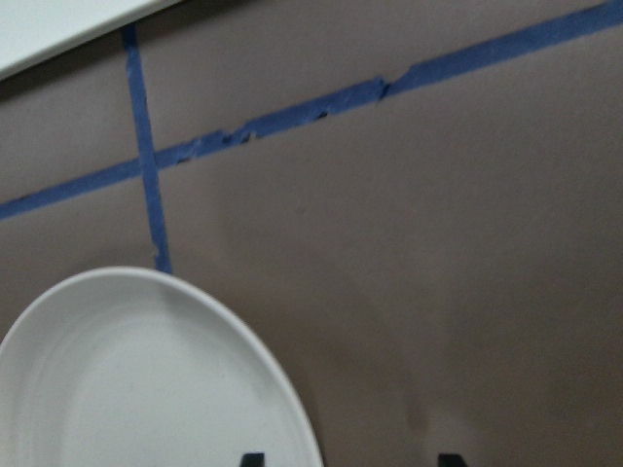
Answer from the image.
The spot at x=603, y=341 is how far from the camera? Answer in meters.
0.160 m.
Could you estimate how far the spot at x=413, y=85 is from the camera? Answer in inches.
7.3 in.
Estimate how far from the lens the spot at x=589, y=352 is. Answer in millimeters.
161 mm.
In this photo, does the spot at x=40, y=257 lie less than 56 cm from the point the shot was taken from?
Yes.
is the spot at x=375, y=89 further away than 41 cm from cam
No.
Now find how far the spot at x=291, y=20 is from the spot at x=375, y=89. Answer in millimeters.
52 mm.
